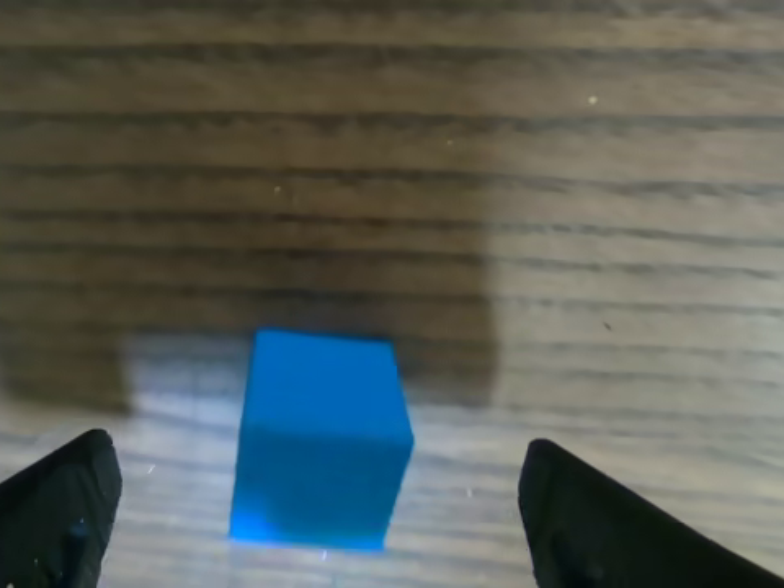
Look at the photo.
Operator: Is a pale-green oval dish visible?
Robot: no
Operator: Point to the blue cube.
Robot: 322,440
